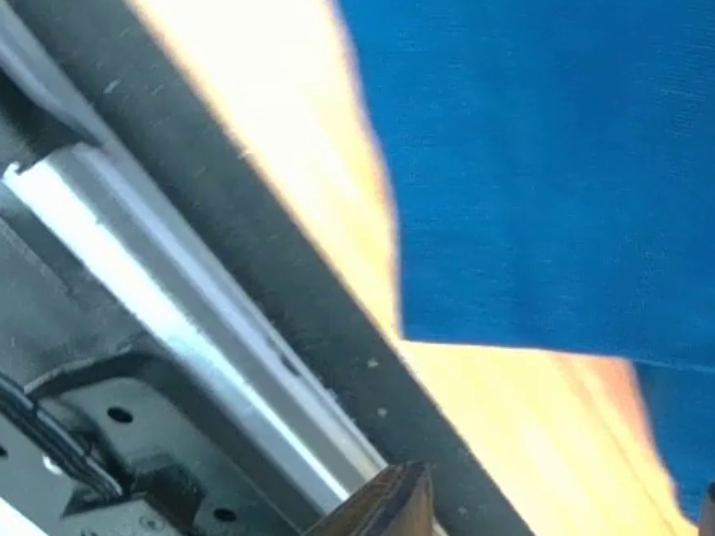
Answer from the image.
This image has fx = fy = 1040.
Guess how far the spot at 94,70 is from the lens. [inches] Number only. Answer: 8.9
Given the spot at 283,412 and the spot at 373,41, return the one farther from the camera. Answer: spot at 283,412
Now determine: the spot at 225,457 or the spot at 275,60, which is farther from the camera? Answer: spot at 225,457
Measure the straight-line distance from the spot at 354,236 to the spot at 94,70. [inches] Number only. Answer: 2.4
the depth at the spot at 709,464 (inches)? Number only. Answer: 9.0
